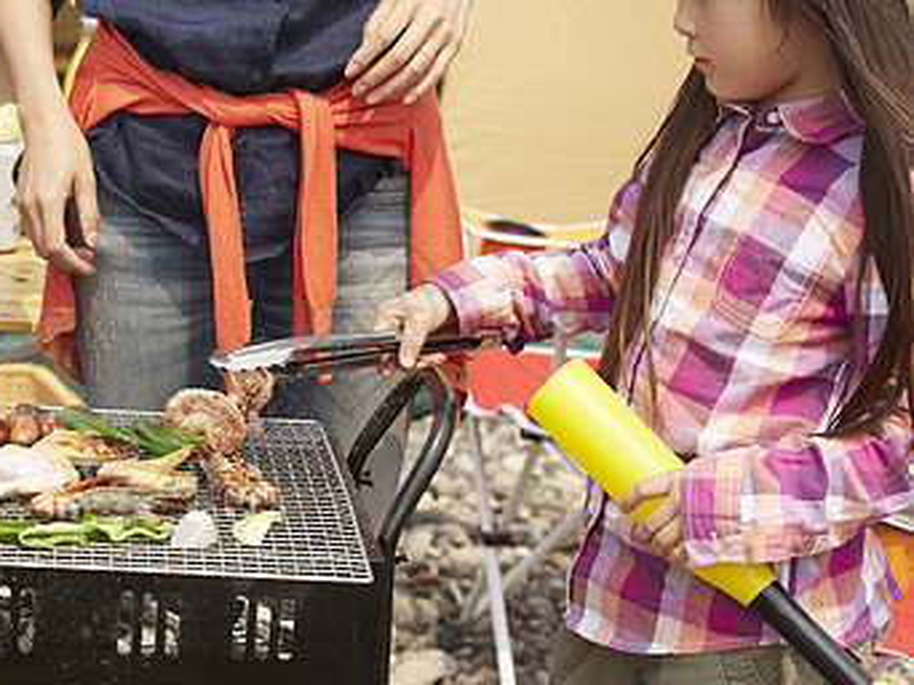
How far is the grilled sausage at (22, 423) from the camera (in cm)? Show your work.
Edge pixels: (23, 405), (23, 446)
Physical size ≈ 5.6 cm
Size in pixels = 446 - 405 = 41 px
Focal length ≈ 1610 px
Depth = focal length * physical size / size in pixels = 1610 * 5.6 / 41 = 219.9 cm
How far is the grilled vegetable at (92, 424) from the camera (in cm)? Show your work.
Edge pixels: (56, 414), (133, 435)
Physical size ≈ 11.1 cm
Size in pixels = sqrt((133 - 56)^2 + (435 - 414)^2) = 80 px
Depth = focal length * physical size / size in pixels = 1610 * 11.1 / 80 = 223.4 cm
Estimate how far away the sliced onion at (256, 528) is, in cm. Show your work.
Edge pixels: (234, 540), (281, 512)
Physical size ≈ 6.5 cm
Size in pixels = sqrt((281 - 234)^2 + (540 - 512)^2) = 55 px
Depth = focal length * physical size / size in pixels = 1610 * 6.5 / 55 = 190.3 cm
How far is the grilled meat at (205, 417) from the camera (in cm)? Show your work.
Edge pixels: (171, 396), (246, 435)
Physical size ≈ 11.5 cm
Size in pixels = sqrt((246 - 171)^2 + (435 - 396)^2) = 85 px
Depth = focal length * physical size / size in pixels = 1610 * 11.5 / 85 = 217.8 cm
